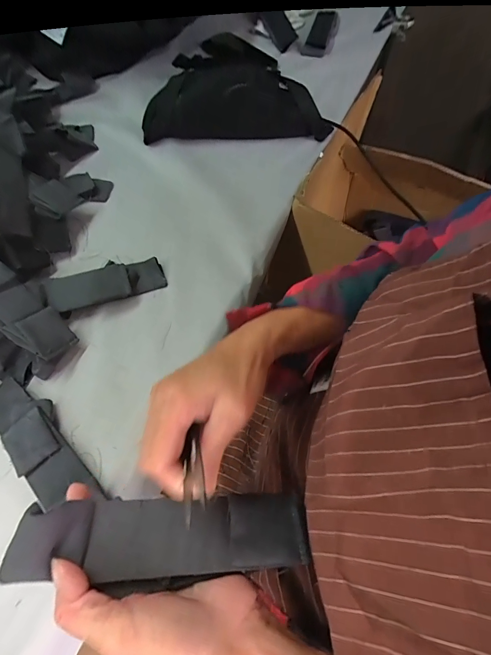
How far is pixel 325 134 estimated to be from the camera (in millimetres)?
561

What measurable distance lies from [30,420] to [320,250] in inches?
17.11

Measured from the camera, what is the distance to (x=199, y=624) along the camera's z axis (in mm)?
185

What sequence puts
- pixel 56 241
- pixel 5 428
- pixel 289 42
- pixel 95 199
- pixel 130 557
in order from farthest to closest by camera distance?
pixel 289 42 → pixel 95 199 → pixel 56 241 → pixel 5 428 → pixel 130 557

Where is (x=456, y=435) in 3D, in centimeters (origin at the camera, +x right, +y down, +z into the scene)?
(10.4, 5.3, 16.8)

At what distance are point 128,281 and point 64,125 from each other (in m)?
0.380

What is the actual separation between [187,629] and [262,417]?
0.902 ft

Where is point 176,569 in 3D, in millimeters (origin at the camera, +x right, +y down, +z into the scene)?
(-42, 150, 210)

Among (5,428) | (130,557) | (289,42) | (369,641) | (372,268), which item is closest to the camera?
(369,641)

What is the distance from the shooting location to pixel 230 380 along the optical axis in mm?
223

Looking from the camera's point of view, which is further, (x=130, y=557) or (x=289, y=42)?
(x=289, y=42)

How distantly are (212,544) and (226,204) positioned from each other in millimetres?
437

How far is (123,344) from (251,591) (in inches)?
11.29

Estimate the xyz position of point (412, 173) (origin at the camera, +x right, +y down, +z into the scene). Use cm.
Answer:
(36.9, -34.0, 74.9)

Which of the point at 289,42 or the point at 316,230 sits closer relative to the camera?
the point at 316,230

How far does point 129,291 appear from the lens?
1.381ft

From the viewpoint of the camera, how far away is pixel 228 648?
183 millimetres

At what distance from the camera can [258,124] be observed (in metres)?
0.532

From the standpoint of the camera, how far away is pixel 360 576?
0.577ft

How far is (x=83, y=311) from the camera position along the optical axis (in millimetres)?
430

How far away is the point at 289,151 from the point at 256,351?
464 millimetres

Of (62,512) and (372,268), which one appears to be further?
(372,268)

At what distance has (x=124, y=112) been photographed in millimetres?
615
